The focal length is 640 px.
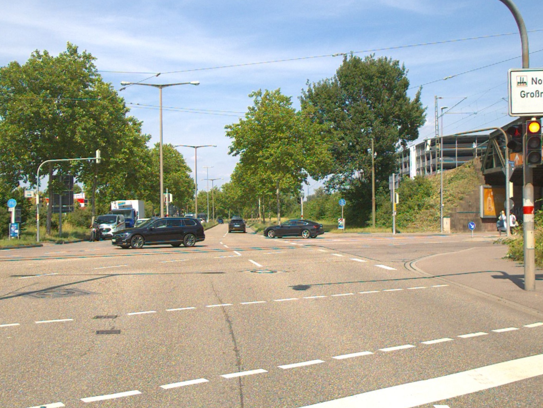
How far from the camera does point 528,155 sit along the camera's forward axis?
5059 cm

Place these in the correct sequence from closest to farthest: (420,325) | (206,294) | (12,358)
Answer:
(12,358) → (420,325) → (206,294)

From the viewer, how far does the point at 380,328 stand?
8.49 metres

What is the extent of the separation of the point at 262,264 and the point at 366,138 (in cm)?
4574

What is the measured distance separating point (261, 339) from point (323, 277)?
25.1ft

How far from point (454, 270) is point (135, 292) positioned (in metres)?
8.86

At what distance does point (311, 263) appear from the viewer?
769 inches

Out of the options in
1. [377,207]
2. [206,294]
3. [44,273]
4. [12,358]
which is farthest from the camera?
[377,207]

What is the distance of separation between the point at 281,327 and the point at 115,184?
222ft

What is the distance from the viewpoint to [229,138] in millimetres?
61437

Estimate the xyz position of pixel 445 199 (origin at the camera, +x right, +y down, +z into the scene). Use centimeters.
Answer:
(1588, -37, 5902)

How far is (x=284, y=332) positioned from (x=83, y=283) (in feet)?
22.7

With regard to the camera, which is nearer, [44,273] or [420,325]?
[420,325]

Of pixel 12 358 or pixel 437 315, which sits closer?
pixel 12 358

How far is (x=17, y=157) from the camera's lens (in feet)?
144

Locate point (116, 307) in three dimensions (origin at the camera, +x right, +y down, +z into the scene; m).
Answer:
(-2.53, 1.60, 10.34)

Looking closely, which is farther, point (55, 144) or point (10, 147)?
point (55, 144)

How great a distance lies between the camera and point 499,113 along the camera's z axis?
12.5 metres

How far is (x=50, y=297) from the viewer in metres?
11.5

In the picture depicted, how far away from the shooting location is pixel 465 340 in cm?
772

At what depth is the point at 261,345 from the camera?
7.43 m

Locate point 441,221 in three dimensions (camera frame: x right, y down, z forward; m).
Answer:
(14.65, 1.39, 55.68)

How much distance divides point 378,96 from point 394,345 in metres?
58.2
